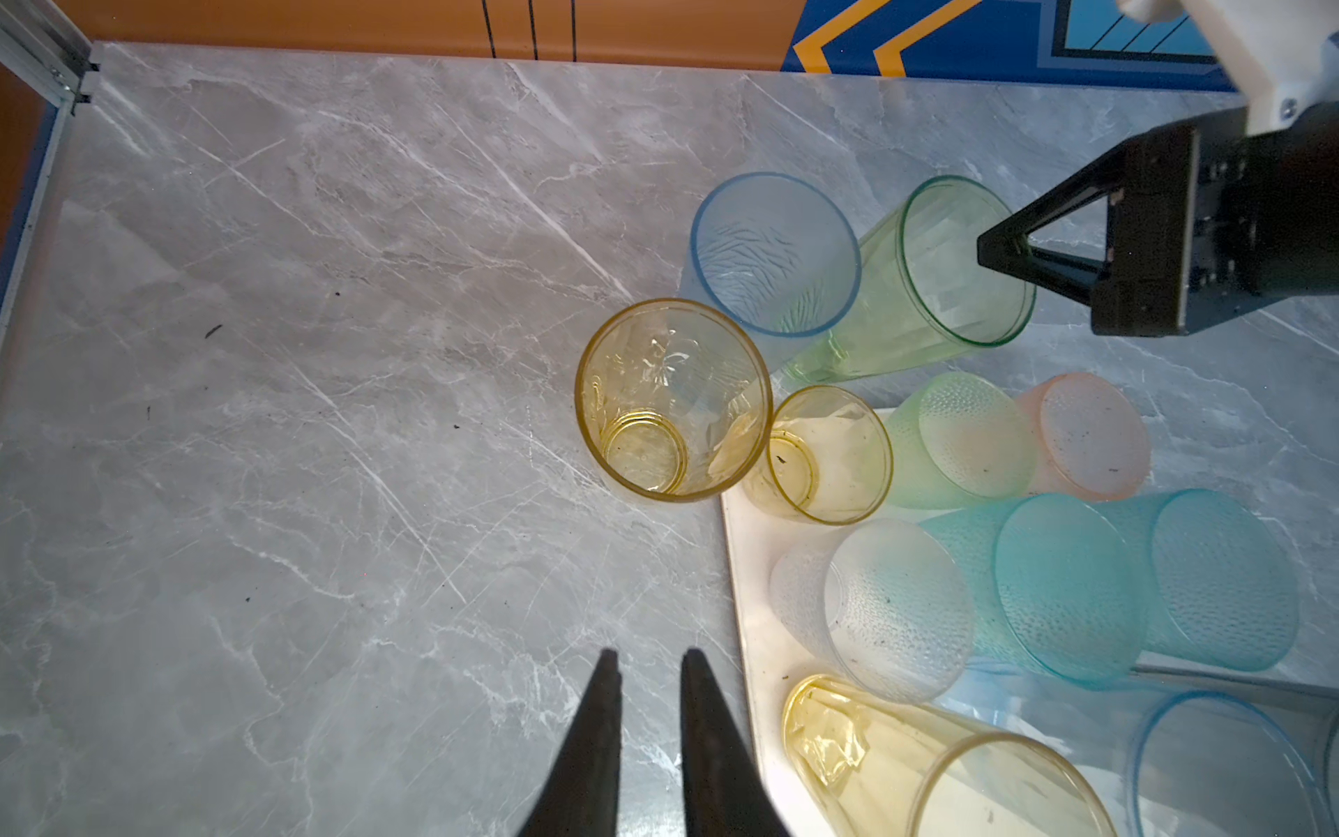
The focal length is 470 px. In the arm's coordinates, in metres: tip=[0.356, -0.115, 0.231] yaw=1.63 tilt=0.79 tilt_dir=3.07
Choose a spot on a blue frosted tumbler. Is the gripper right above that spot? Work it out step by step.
Blue frosted tumbler: at (1048, 568)
Spot straight below the gripper: (604, 609)
Error right in the image: about 0.201 m
Error up in the image: about 0.020 m
Image right, in the arm's axes = (cos(yaw), sin(yaw)) = (cos(1.63), sin(1.63)) = (-0.059, 0.998)
Image up, in the arm's axes = (-sin(yaw), cos(yaw)) = (-0.998, -0.059)
Move = error right * image right + error up * image up = 0.201 * (-0.059, 0.998) + 0.020 * (-0.998, -0.059) = (-0.032, 0.199) m
Goal = tip + move = (0.356, -0.115) + (-0.032, 0.199) = (0.324, 0.084) m
Length of the move = sqrt((-0.032)^2 + 0.199^2) = 0.202 m
Lined up (within 0.02 m)? 0.202 >= 0.02, so no
